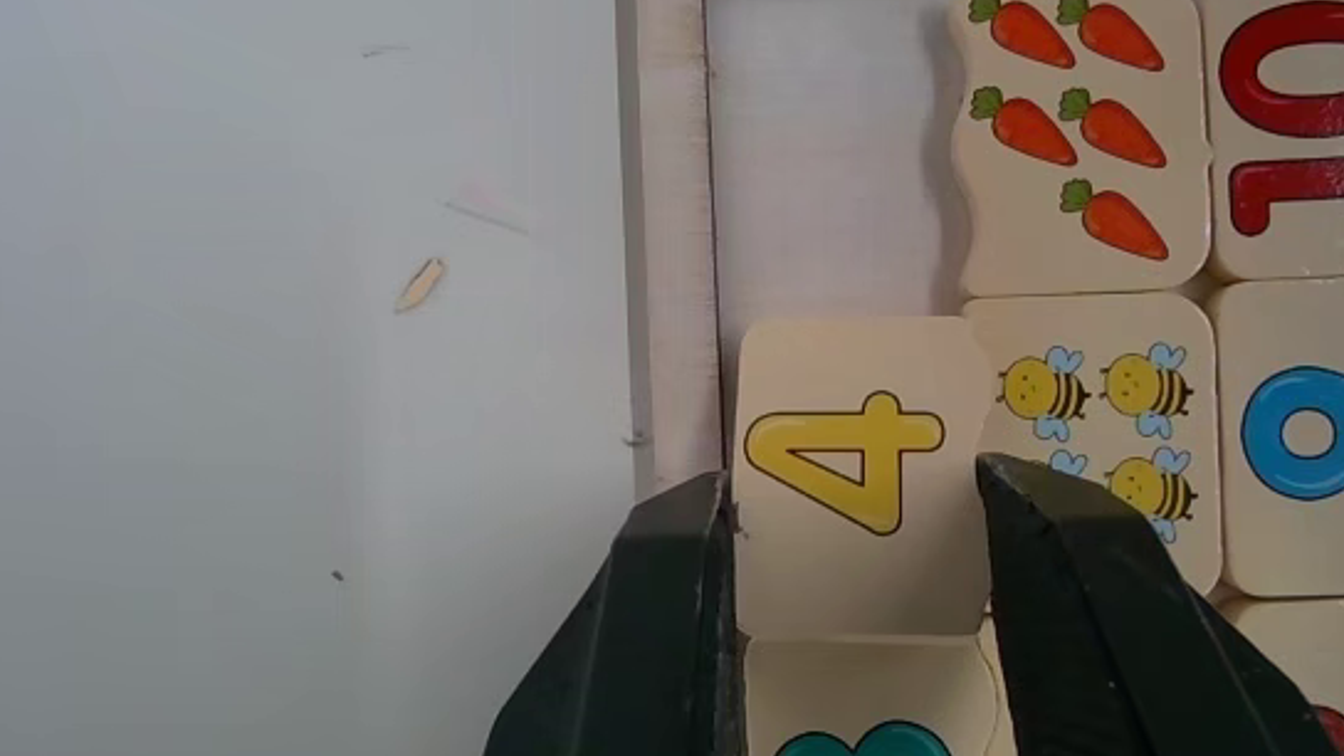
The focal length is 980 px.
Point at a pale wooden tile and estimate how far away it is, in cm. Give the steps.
Pixel: (853, 502)
Endpoints: (862, 319), (862, 633)
Size in the image = 633 − 319 = 314 px
True size ≈ 3.3 cm
Depth = focal length × true size / size in the image = 980 × 3.3 / 314 = 10.3 cm
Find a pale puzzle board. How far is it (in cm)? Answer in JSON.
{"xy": [673, 201], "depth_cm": 11.7}
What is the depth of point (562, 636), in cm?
7.6
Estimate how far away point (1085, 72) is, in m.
0.112
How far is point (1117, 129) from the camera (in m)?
0.111
